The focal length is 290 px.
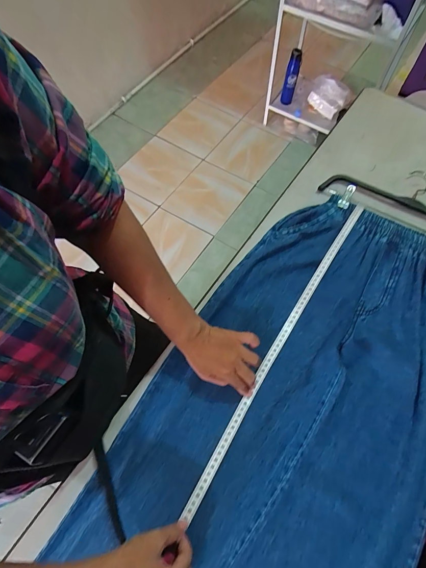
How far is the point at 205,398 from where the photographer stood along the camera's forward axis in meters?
0.437

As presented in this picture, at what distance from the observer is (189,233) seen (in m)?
1.466

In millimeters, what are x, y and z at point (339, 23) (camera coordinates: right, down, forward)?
(479, -962, 1149)

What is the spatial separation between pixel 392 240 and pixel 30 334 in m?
0.576

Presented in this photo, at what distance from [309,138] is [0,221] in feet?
5.688

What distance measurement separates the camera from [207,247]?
1.433 meters

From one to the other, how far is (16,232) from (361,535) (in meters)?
0.513

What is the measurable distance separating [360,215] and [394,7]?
1.083 meters

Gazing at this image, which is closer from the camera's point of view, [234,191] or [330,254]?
[330,254]

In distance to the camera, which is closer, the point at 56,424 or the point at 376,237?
the point at 56,424

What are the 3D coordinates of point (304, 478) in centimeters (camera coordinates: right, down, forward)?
(13.2, 28.1, 37.7)

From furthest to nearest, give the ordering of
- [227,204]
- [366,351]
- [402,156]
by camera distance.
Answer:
[227,204] → [402,156] → [366,351]

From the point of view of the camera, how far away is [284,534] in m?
0.353

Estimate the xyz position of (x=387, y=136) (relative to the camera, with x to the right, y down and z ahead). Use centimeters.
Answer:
(39.3, -32.6, 65.4)

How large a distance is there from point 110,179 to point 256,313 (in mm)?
303

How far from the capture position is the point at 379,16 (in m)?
1.117

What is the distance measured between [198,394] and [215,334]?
10.6 cm

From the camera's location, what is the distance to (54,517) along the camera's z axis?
0.366m

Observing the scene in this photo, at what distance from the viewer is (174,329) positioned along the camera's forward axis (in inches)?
15.84

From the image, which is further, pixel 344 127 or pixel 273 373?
pixel 344 127

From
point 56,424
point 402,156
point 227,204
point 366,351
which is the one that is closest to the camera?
point 56,424

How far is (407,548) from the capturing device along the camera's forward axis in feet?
1.086

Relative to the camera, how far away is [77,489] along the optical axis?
384mm
